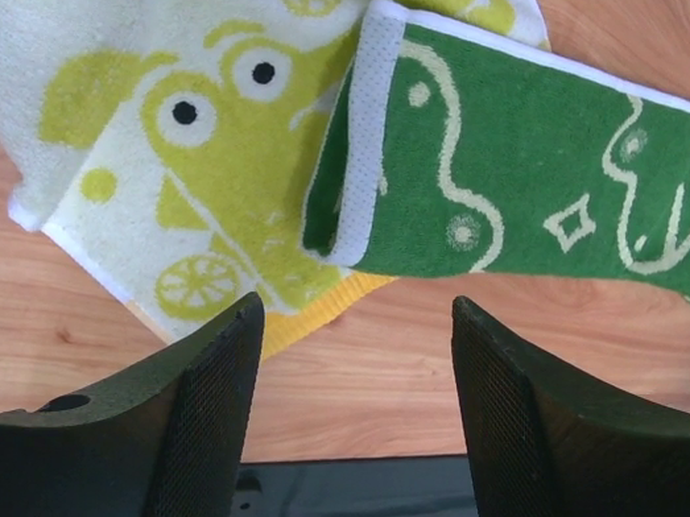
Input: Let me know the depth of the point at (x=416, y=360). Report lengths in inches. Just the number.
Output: 13.2
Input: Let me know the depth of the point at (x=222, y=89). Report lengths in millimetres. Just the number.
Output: 204
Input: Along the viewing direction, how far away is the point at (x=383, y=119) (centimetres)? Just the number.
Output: 21.1
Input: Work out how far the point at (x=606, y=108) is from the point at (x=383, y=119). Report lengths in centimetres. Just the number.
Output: 13.8
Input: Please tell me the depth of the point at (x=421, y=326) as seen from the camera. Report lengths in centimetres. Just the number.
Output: 32.1
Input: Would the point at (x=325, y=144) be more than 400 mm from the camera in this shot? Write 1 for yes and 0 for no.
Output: 0
